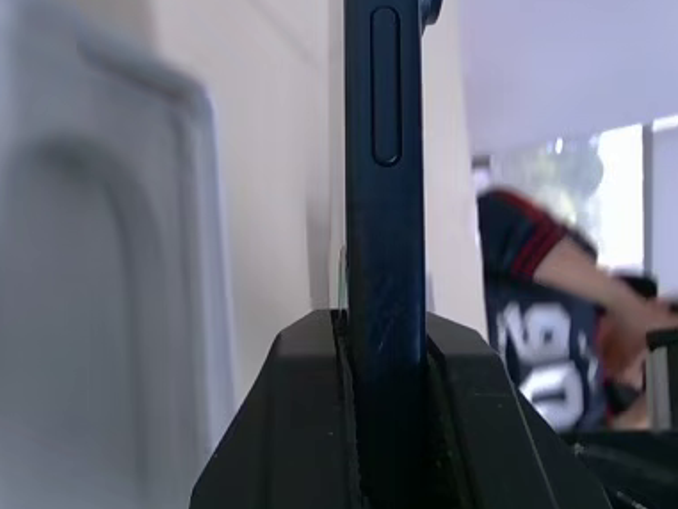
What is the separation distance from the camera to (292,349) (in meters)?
0.081

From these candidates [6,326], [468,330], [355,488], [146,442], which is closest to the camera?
[355,488]

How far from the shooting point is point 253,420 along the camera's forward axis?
70mm

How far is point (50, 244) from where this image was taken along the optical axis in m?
0.166

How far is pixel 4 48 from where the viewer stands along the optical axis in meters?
0.161

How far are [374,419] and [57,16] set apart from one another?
0.506 feet

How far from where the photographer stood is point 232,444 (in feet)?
0.221

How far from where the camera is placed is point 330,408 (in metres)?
0.069

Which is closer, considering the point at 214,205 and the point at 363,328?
the point at 363,328

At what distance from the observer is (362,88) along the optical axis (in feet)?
0.254

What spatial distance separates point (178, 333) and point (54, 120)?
0.073 metres

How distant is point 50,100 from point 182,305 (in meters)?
0.073

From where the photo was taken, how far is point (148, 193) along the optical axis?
208 millimetres

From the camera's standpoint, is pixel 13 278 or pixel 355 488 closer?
pixel 355 488

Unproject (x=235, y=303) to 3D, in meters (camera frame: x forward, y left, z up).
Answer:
(0.244, 0.036, -0.017)

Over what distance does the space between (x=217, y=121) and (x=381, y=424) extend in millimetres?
198

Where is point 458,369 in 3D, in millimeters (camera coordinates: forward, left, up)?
(76, -13, -12)
